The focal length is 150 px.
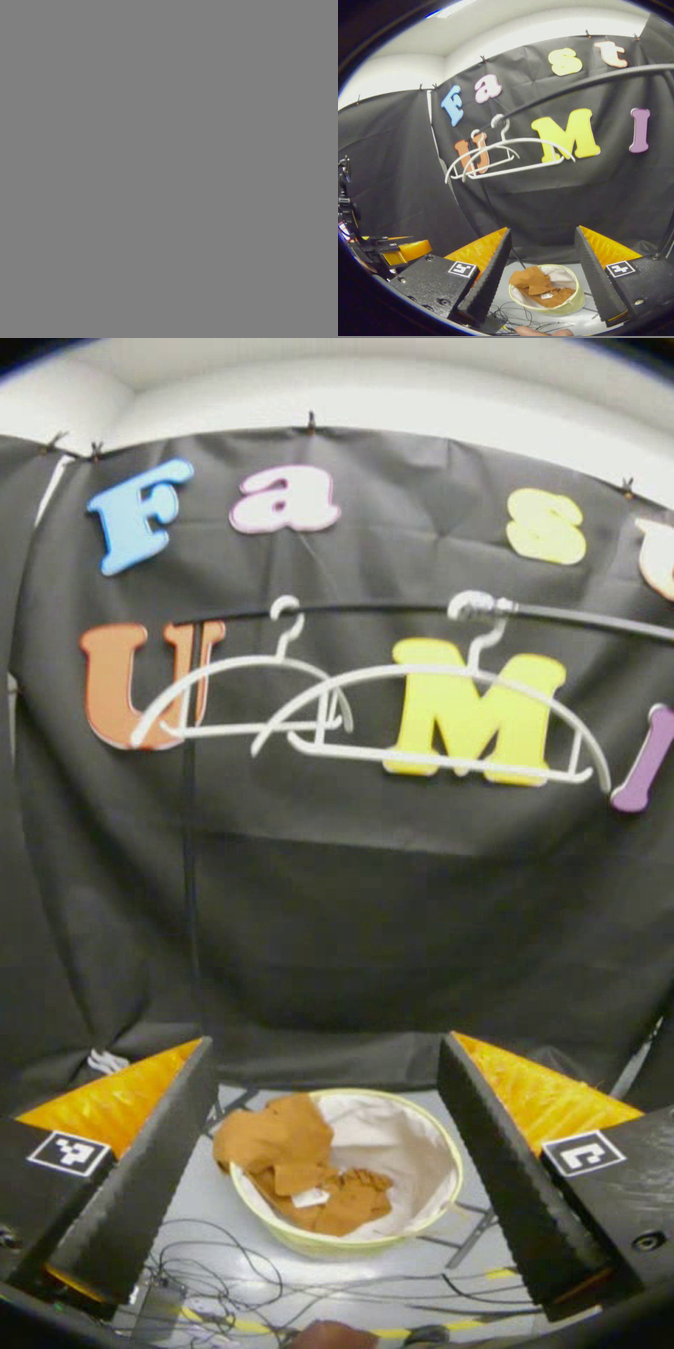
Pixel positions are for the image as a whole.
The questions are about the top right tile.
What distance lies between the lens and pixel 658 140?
0.367m

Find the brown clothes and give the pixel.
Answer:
[539,285]

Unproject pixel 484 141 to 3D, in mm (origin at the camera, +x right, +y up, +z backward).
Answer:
(-99, 131, -665)

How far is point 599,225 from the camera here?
1.989ft

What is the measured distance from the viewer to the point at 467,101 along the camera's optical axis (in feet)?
2.197

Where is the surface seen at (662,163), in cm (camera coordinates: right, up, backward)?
(68.1, 3.1, -38.3)

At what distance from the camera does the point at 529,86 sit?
0.523m

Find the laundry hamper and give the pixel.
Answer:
(573,305)

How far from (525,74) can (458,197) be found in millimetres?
821

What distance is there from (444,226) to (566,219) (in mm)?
681

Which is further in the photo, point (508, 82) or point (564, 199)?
point (564, 199)

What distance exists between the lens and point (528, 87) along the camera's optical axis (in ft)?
1.725

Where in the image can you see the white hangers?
[504, 159]

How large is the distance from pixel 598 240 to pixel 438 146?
874 millimetres

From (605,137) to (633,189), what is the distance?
31.2cm

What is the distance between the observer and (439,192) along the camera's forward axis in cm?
77.1

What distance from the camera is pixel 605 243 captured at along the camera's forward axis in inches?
3.37

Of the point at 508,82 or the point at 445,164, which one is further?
the point at 445,164

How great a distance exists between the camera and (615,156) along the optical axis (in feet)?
1.574

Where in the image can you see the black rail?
(597, 79)

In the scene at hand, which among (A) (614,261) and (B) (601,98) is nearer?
(A) (614,261)
